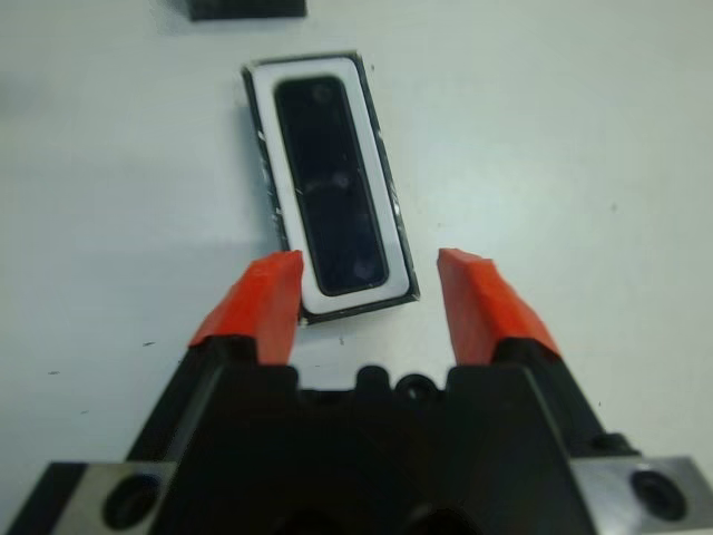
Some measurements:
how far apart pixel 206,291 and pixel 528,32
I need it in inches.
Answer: 7.9
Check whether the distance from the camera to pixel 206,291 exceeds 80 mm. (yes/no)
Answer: yes
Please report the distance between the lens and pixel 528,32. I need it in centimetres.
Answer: 16.8
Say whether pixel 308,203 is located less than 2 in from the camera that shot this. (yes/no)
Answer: no
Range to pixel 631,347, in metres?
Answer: 0.158
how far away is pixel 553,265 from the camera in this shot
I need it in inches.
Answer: 6.2
